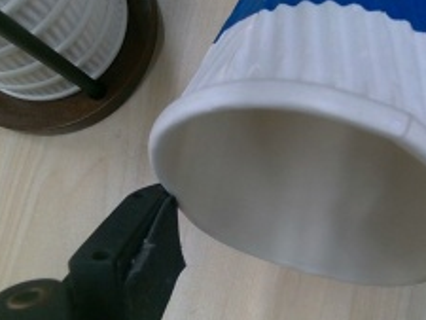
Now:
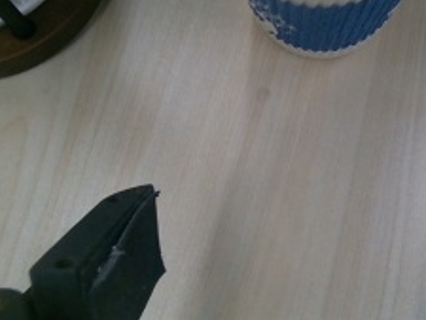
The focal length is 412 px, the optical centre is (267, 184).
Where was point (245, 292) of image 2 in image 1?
[287, 290]
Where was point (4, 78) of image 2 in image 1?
[85, 128]
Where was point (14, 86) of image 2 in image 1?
[93, 134]
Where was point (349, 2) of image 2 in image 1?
moved
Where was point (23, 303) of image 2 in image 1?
on the gripper
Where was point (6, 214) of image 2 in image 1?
hidden
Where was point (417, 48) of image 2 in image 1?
out of view
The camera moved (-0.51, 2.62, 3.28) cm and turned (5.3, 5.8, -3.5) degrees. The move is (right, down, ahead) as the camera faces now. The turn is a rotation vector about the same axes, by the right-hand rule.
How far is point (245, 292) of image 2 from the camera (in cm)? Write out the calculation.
Match in image 1: (287, 290)
Lens distortion: small
Without the rotation = (287, 290) rotated by (-5.3, -5.8, 3.5) degrees = (237, 332)
Disparity in y = 332 - 292 = 40 px
Pixels from centre = 332 - 184 = 148 px
Depth = (focal length * move down - pixels from centre * move ahead) / disparity = (412 * 2.62 - 148 * 3.28) / 40 = (1079.44 - 485.44) / 40 = 594 / 40 = 14.8 cm
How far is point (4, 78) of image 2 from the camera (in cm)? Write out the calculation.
Match in image 1: (85, 128)
Lens distortion: small
Without the rotation = (85, 128) rotated by (-5.3, -5.8, 3.5) degrees = (38, 152)
Disparity in y = 152 - 78 = 74 px
Pixels from centre = 152 - 184 = -32 px
Depth = (focal length * move down - pixels from centre * move ahead) / disparity = (412 * 2.62 - (-32) * 3.28) / 74 = (1079.44 - (-104.96)) / 74 = 1184.4 / 74 = 16.0 cm
